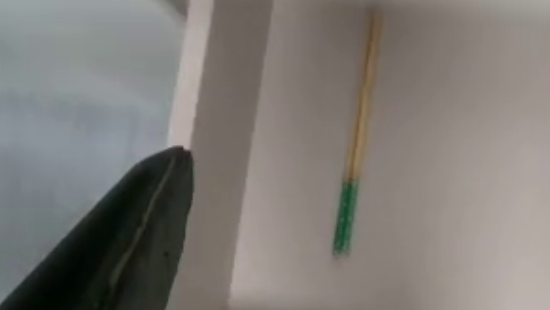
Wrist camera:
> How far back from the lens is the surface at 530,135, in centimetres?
That's 51.4 centimetres.
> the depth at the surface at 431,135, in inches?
Roughly 21.3 inches from the viewpoint.
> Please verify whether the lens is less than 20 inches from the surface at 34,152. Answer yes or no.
No.
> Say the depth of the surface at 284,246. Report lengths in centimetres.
Approximately 56.7 centimetres.
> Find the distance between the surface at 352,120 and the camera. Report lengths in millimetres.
562 millimetres.
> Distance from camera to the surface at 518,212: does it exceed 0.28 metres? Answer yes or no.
Yes.
